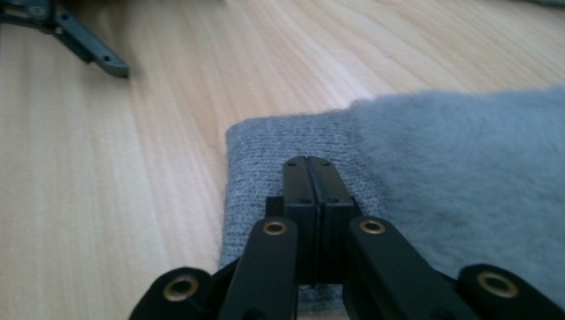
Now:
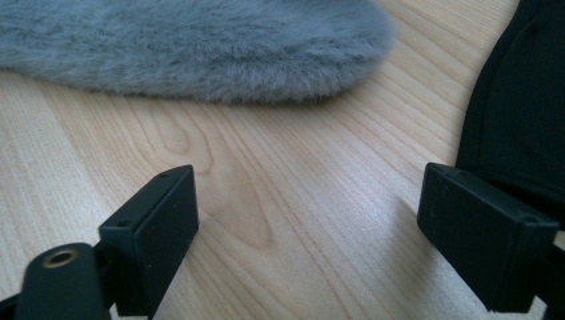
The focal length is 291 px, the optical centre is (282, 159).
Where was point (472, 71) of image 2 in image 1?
out of view
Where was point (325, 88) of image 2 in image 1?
out of view
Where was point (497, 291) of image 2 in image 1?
on the gripper
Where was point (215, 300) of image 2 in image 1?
out of view
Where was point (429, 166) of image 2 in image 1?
on the gripper
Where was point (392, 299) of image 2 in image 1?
out of view
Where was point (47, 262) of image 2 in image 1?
on the gripper
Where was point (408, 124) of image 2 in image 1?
out of view
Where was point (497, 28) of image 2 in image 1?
out of view
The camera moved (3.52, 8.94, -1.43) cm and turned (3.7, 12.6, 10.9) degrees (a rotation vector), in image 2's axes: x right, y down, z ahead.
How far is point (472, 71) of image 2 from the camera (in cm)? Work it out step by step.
Match in image 1: out of view, so can't triangulate
Estimated depth ≈ 13.7 cm
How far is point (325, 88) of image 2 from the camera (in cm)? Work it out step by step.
Match in image 1: out of view, so can't triangulate
Estimated depth ≈ 10.8 cm
